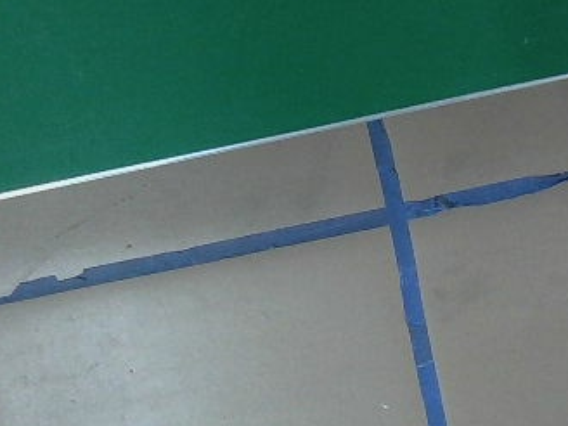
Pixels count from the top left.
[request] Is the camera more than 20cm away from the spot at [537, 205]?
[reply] Yes.
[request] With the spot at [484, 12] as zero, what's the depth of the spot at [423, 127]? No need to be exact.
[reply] About 8cm.
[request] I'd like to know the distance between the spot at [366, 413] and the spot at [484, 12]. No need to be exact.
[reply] About 23cm.
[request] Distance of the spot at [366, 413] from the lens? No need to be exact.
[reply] About 45cm.
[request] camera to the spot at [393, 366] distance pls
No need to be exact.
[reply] About 44cm.
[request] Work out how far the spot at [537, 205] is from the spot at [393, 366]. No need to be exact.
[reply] About 12cm.
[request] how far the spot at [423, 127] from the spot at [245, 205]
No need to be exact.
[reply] About 11cm.
